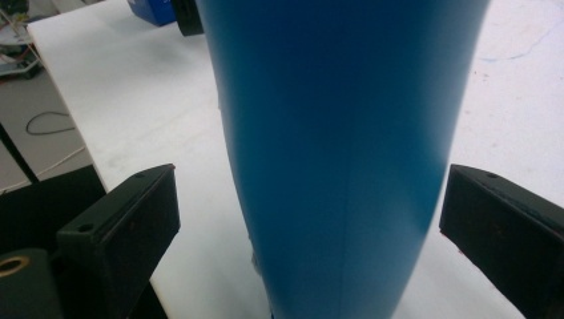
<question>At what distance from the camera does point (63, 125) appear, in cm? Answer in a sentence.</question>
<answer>The distance between the lens and point (63, 125) is 167 cm.</answer>
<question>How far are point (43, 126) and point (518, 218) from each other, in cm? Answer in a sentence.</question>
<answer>The real-world distance between point (43, 126) and point (518, 218) is approximately 220 cm.</answer>
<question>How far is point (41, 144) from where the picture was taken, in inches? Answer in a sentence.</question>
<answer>The range from the camera to point (41, 144) is 62 in.</answer>
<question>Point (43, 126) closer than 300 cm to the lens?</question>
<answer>Yes</answer>
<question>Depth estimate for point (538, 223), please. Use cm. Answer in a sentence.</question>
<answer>Seen from the camera, point (538, 223) lies at a depth of 7 cm.</answer>
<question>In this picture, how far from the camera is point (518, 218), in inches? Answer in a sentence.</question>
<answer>The z-distance from the camera to point (518, 218) is 3 in.</answer>
